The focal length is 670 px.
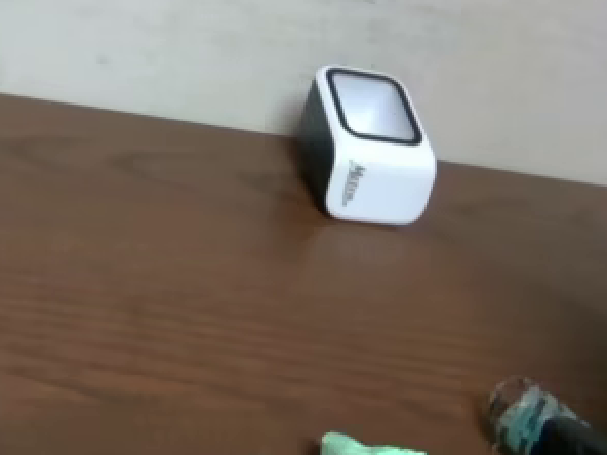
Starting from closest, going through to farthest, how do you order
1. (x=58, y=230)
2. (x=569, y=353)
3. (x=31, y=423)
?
(x=31, y=423), (x=58, y=230), (x=569, y=353)

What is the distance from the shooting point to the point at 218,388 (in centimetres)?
33.7

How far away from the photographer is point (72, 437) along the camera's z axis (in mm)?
282

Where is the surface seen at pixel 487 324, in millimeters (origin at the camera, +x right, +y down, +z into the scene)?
(120, 65, 470)

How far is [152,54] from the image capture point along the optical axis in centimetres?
56.1

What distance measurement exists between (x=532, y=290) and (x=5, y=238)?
380 mm

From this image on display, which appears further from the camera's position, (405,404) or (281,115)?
(281,115)

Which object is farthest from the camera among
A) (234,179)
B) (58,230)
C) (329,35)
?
(329,35)

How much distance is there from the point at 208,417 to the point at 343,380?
8.7cm

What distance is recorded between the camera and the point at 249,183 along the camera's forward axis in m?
0.536

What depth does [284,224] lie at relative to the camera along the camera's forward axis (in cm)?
49.8

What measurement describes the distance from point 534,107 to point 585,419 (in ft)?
1.186

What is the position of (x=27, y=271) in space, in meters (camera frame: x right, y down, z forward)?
(-0.158, 0.025, 0.362)

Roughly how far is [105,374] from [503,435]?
0.212 metres

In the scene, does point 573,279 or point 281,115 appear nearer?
point 573,279

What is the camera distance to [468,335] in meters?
0.451

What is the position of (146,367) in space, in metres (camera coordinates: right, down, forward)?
(-0.080, 0.072, 0.333)

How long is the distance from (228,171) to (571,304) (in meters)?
0.278

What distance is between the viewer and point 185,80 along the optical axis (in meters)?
0.582

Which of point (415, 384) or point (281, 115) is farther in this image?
point (281, 115)

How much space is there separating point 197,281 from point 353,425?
12.7 centimetres

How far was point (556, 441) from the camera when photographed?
0.097 m

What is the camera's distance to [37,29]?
52.5 cm
